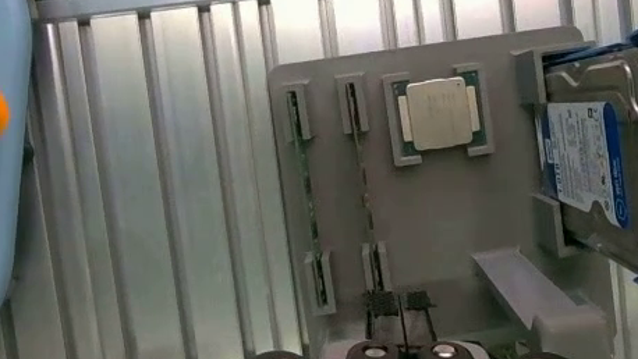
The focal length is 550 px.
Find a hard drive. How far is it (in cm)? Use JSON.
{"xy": [628, 114], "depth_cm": 23.2}
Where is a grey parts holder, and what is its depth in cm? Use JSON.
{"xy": [408, 213], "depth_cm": 36.2}
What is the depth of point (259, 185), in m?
0.368
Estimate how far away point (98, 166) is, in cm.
36.4
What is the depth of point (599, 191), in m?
0.273
